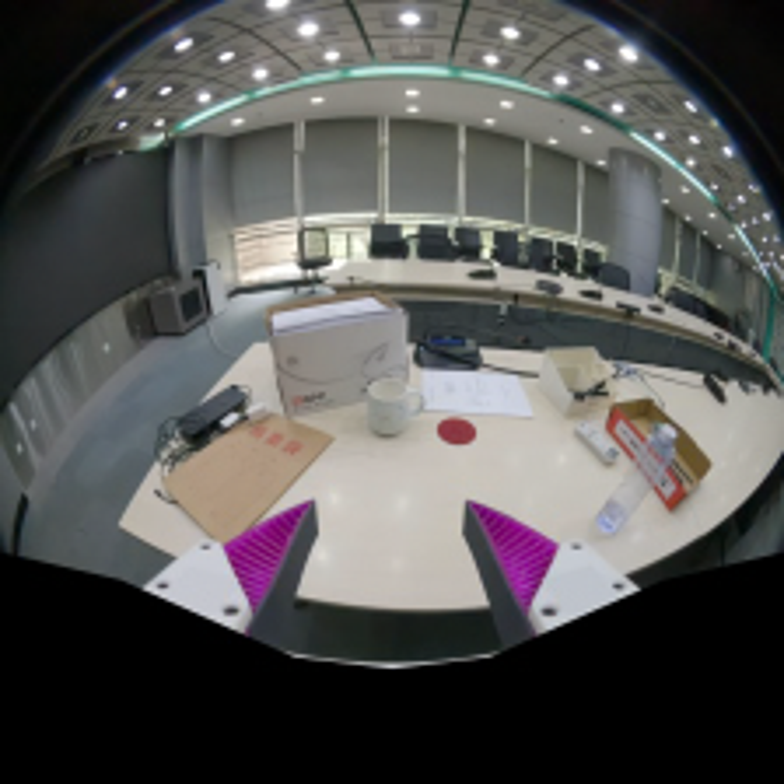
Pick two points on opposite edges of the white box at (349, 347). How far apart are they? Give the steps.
Physical span ≈ 29.6 cm
Opposite edges: (277, 362), (404, 336)
Span in pixels = √((404 - 277)² + (362 - 336)²) = 130 px
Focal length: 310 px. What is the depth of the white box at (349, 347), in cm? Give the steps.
Depth = focal length · physical span / span in pixels = 310 · 29.6 / 130 = 70.6 cm
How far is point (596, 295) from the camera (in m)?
1.917
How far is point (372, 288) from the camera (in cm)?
191.9
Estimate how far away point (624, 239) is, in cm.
315.6
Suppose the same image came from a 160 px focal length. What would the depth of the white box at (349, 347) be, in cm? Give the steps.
Depth = focal length · physical span / span in pixels = 160 · 29.6 / 130 = 36.4 cm
